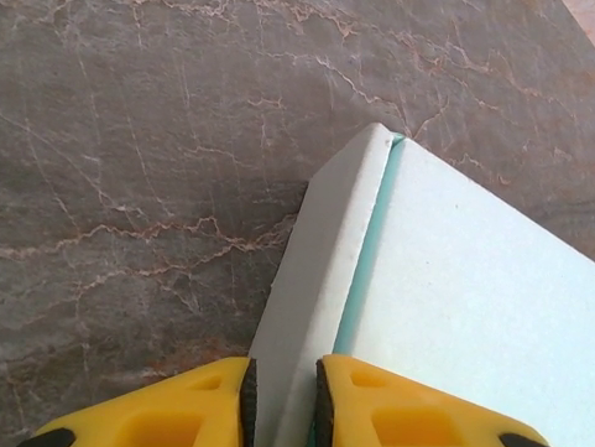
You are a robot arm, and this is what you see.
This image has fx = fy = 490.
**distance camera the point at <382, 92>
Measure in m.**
about 0.194 m

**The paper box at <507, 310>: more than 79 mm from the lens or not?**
yes

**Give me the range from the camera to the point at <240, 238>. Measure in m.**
about 0.136 m

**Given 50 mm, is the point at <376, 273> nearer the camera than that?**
no

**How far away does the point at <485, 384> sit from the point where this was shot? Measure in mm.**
about 122 mm

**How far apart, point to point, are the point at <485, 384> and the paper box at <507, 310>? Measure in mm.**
about 21 mm

